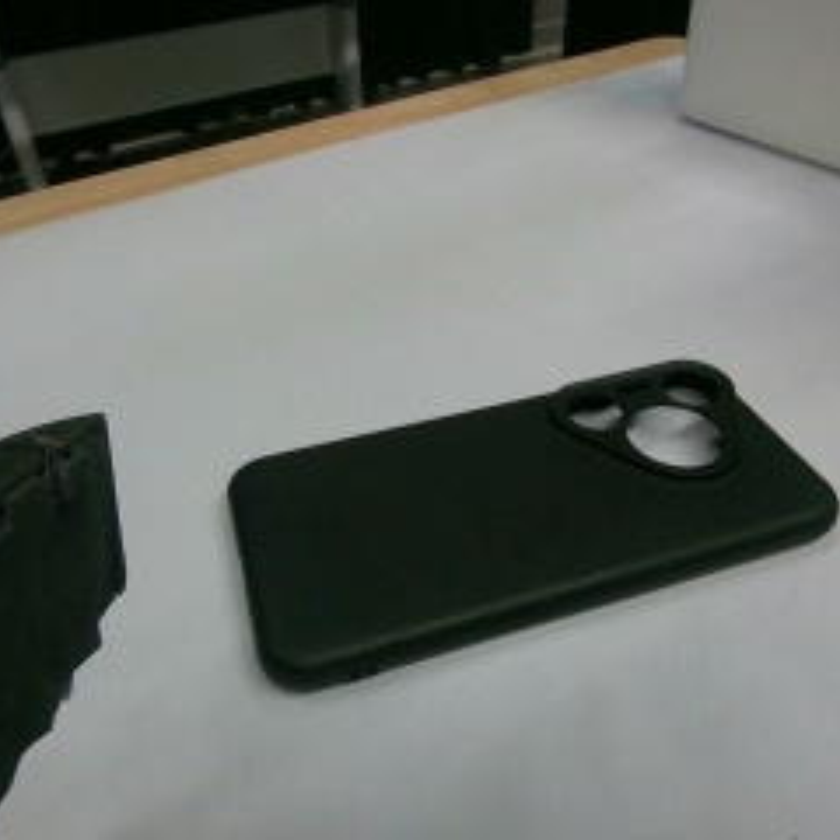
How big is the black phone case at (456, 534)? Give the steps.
True span: about 15.9 cm
Edge pixels: (246, 584), (791, 455)
Apparent span = sqrt((791 - 246)^2 + (584 - 455)^2) = 560 px
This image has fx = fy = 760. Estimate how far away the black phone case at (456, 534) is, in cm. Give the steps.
Distance = focal length * true span / apparent span = 760 * 15.9 / 560 = 21.6 cm
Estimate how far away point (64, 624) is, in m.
0.080
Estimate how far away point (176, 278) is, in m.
0.328
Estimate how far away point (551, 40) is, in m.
2.684
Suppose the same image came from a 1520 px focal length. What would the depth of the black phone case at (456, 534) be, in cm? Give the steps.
Distance = focal length * true span / apparent span = 1520 * 15.9 / 560 = 43.2 cm
